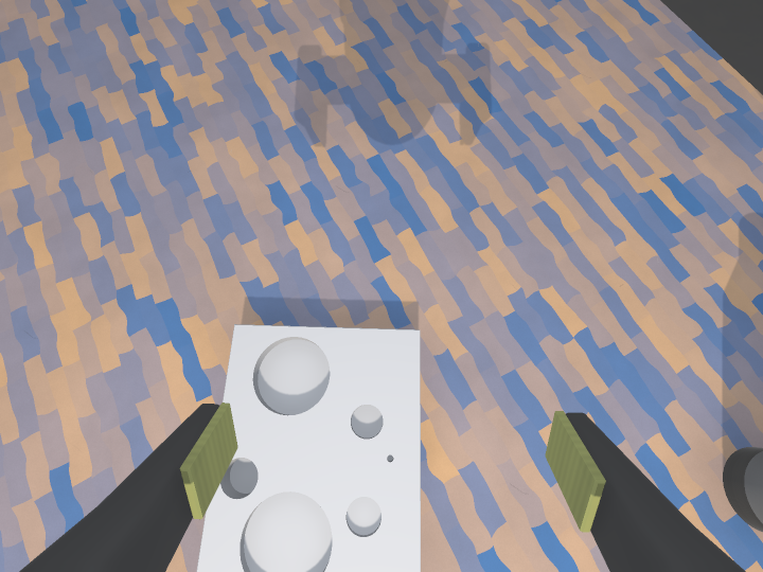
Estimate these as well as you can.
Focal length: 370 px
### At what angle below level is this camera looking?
72°.

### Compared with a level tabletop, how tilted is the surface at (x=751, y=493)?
90°.

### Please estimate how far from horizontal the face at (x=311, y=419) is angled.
0°.

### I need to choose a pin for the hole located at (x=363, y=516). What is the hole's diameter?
2.1 cm.

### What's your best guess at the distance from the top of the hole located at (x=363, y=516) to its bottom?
0.3 cm.

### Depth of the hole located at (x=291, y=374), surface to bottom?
1.0 cm.

